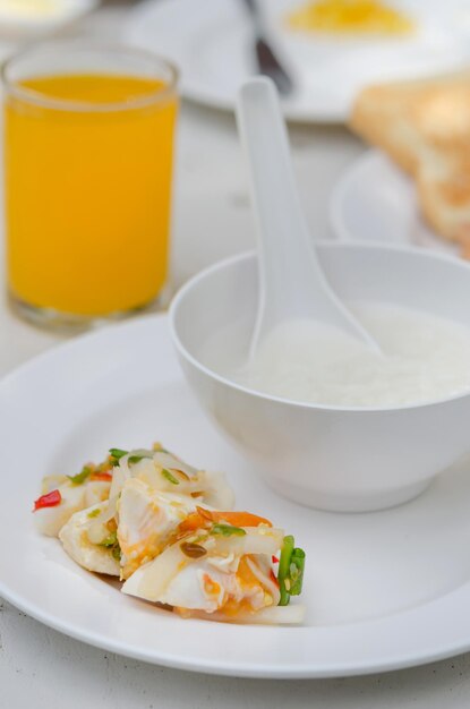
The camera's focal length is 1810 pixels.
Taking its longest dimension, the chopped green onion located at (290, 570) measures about 2.1 centimetres.
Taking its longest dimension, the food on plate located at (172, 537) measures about 8.3 centimetres.
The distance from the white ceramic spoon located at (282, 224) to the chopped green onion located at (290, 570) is 16.4 centimetres.
